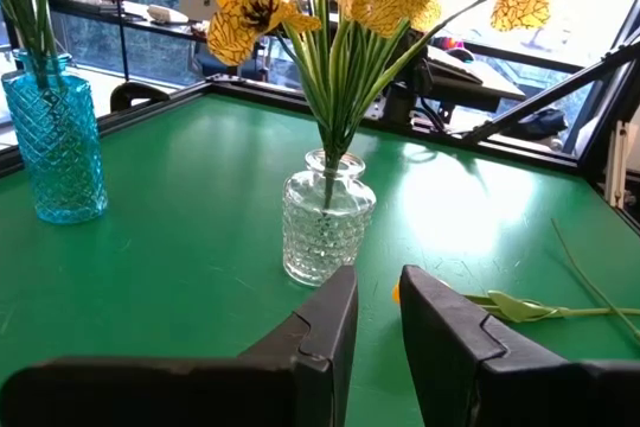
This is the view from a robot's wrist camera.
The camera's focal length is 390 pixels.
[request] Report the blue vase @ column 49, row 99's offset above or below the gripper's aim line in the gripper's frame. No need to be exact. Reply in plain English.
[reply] The vertical component of the blue vase @ column 49, row 99's offset from the gripper axis, in the wrist image, is 4 cm up.
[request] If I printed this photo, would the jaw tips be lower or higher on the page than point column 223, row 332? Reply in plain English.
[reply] The jaw tips are higher in the photo.
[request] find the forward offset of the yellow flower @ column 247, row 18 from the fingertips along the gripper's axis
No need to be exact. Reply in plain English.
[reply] Along where the gripper points, the separation between its tips and the yellow flower @ column 247, row 18 is 5 cm.
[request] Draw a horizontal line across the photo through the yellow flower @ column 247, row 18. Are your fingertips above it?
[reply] No.
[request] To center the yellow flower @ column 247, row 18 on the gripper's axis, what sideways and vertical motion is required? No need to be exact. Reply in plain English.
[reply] To face the yellow flower @ column 247, row 18 head-on, the hand should translate 4 cm to the left and 8 cm up.
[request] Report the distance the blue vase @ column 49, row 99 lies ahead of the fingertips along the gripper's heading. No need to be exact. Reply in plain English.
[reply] The approach depth from the fingertips to the blue vase @ column 49, row 99 is about 20 cm.
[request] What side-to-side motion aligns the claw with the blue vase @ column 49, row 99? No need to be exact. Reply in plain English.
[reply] Compared with the fingertips, the blue vase @ column 49, row 99 sits off to the side by 23 cm to the left.
